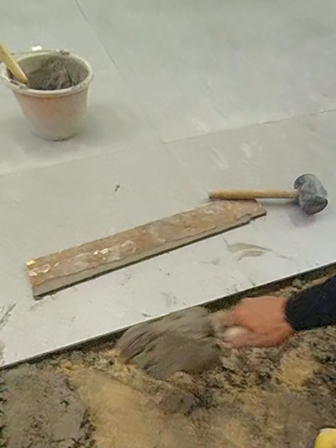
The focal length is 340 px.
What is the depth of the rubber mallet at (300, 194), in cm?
95.5
